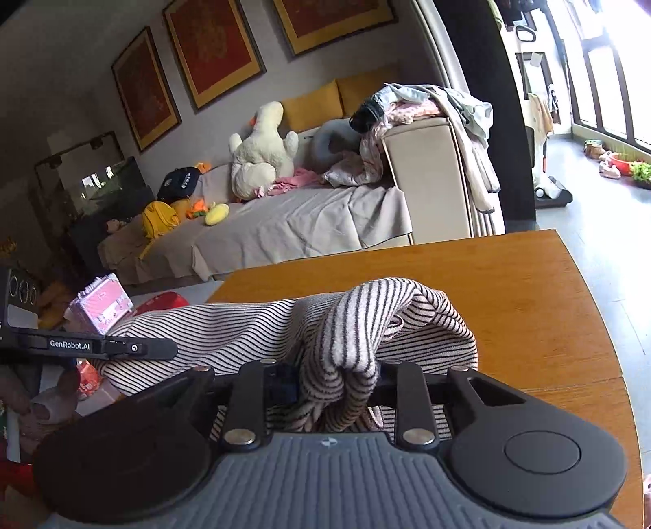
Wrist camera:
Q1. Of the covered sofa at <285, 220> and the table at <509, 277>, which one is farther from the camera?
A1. The covered sofa

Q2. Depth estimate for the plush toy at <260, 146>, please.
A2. 1.61 metres

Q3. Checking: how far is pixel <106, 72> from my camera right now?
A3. 1.94 metres

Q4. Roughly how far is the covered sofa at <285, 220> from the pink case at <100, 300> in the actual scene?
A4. 0.80 metres

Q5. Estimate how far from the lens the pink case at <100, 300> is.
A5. 0.87 metres

